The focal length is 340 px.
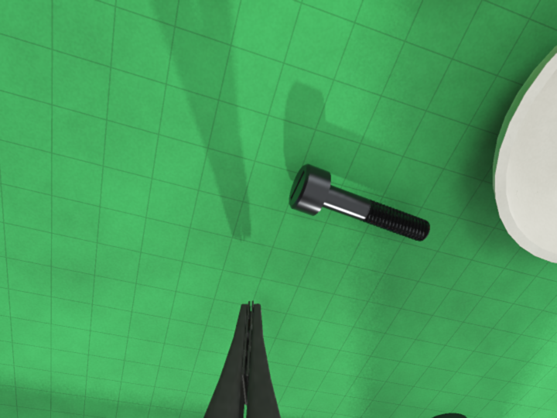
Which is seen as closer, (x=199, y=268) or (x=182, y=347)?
(x=199, y=268)

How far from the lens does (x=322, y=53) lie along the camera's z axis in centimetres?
9.7

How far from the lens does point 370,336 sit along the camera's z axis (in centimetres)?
15.4

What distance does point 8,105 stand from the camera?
101mm

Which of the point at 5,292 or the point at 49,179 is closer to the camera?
the point at 49,179

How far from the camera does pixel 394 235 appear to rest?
128 mm

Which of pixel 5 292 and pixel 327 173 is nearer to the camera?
pixel 327 173

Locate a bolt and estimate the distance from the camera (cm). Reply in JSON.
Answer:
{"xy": [319, 193], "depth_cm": 10.2}

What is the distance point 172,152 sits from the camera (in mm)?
109

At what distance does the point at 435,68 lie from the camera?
10.0 cm

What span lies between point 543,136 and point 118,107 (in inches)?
5.17

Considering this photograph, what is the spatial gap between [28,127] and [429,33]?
0.12 meters

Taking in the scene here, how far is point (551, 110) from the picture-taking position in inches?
4.08

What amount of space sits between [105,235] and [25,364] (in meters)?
0.08

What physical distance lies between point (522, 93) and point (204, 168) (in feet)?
0.30

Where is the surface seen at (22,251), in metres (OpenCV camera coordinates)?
(-0.094, 0.015, 0.125)

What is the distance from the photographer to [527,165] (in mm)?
112

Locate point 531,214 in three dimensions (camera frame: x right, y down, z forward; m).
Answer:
(0.083, 0.002, 0.112)
